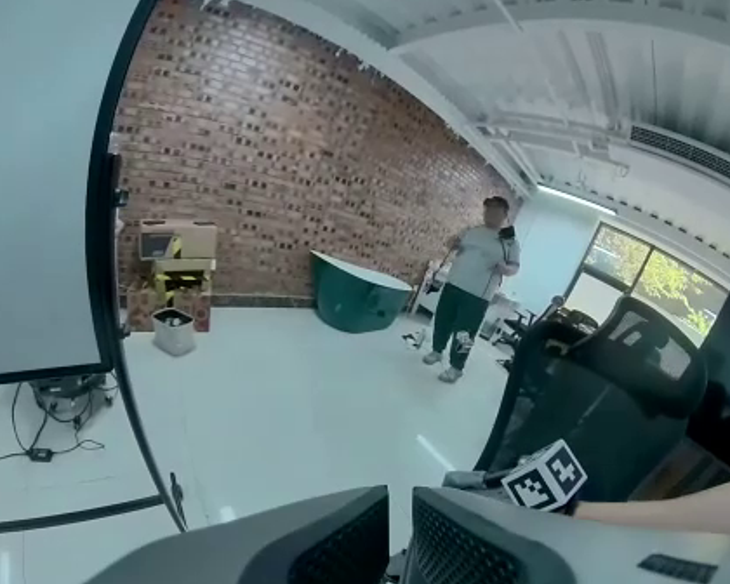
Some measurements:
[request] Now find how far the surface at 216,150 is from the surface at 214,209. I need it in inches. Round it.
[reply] 18in
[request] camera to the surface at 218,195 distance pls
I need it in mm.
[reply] 2035mm
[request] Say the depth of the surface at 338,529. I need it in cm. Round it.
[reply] 6cm
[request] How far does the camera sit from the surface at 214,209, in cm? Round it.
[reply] 205cm
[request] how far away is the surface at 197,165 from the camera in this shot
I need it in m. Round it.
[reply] 1.88m
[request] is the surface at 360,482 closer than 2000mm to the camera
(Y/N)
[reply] Y
